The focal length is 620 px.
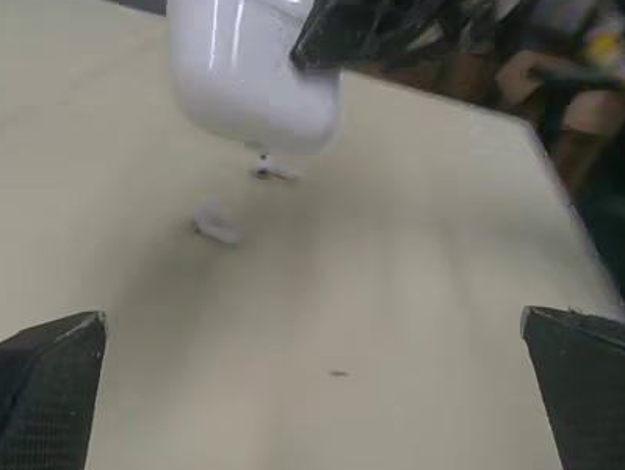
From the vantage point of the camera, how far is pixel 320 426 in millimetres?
224

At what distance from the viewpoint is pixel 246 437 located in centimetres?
21.0

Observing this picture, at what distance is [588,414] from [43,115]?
385mm

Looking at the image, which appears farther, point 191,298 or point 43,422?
point 191,298

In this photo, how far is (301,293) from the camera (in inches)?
11.57

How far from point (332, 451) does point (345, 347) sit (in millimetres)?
61

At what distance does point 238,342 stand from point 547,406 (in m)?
0.17

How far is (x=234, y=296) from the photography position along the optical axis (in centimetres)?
27.6

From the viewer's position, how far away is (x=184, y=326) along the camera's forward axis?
25.0cm

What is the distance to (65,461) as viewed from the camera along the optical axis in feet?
0.24

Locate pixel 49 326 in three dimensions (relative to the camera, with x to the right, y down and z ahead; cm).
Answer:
(-4.0, 1.4, 9.0)

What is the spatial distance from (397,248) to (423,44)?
0.17 m

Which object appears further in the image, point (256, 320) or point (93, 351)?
point (256, 320)

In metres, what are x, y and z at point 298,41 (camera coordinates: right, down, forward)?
(-0.004, -0.057, 0.186)

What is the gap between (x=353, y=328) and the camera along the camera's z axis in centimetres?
28.1

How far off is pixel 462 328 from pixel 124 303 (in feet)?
0.54

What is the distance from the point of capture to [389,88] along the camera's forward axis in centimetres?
67.6

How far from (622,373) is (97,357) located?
0.07m

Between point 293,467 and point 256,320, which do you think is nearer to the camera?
point 293,467

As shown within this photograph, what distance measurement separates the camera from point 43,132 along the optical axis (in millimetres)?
369

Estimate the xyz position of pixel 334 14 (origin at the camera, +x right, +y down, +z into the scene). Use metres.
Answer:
(0.006, -0.064, 0.186)

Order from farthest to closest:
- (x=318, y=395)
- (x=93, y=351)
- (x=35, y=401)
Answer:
(x=318, y=395) > (x=93, y=351) > (x=35, y=401)

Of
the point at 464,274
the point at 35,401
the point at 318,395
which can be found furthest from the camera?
the point at 464,274
